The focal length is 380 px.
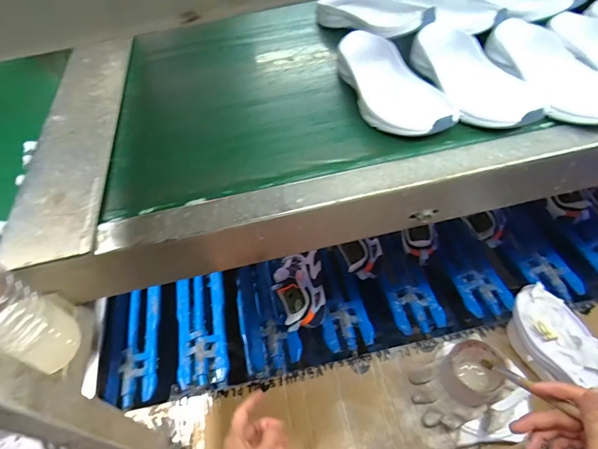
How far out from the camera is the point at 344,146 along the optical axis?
441 millimetres

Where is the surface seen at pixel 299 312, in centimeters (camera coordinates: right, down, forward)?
(0.1, 16.1, 69.6)

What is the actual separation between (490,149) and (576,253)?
529mm

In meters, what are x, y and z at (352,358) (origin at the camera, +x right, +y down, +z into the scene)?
(0.092, 0.230, 0.653)

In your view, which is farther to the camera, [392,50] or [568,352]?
[568,352]

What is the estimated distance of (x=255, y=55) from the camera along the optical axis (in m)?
0.591

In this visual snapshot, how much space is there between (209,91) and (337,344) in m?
0.491

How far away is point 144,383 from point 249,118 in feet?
1.770

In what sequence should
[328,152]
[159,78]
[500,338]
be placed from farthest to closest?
[500,338], [159,78], [328,152]

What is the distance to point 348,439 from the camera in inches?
22.75

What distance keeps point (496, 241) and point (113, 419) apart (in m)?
0.732

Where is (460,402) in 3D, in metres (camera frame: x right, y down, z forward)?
(0.249, 0.274, 0.584)

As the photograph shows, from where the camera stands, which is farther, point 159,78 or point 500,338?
point 500,338

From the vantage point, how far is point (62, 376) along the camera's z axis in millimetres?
377

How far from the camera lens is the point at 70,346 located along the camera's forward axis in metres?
0.381

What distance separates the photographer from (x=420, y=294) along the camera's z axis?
74.8cm

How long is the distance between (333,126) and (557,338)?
0.479 metres

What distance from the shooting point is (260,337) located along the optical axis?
0.736m

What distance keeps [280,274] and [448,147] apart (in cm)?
40.3

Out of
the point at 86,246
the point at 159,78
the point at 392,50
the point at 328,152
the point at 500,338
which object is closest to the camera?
the point at 86,246

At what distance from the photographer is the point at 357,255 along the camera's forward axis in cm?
76.3

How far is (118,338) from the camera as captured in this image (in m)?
0.779

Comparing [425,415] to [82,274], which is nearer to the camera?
[82,274]
